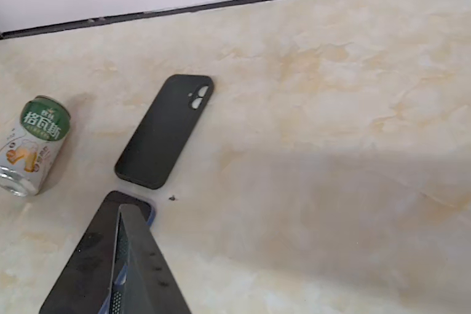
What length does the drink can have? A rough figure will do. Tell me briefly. 12 cm, roughly.
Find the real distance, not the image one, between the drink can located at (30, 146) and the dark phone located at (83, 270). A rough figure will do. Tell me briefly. Looks like 17 cm.
